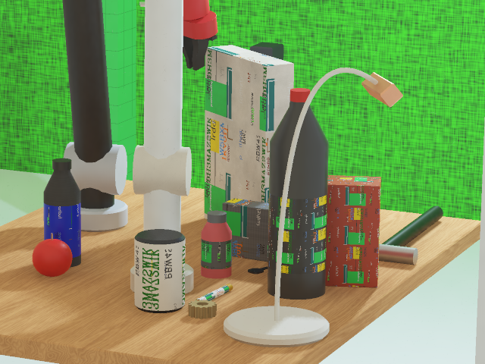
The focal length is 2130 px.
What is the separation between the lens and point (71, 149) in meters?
3.568

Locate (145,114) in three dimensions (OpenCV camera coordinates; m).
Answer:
(-0.143, -0.101, 3.159)

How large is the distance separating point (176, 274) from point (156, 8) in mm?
390

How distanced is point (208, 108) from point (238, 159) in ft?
0.399

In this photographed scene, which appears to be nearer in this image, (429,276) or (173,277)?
(173,277)

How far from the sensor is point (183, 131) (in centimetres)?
671.8

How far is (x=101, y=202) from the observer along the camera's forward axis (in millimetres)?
3573

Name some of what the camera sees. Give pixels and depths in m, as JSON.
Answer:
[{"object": "gear", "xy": [202, 309], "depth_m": 3.086}, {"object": "bottle", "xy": [216, 246], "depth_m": 3.283}]

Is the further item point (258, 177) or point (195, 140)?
point (195, 140)

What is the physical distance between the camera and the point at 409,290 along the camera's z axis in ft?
10.920

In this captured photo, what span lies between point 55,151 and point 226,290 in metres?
3.755

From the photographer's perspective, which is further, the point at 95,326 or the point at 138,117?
the point at 138,117

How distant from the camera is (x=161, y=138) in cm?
315.1

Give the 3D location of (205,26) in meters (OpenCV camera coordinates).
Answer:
(-0.060, -0.254, 3.478)

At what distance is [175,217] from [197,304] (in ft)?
0.496

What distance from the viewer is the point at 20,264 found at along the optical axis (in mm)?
3362

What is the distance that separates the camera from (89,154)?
11.617 feet

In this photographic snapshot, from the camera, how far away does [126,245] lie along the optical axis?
348.1 cm
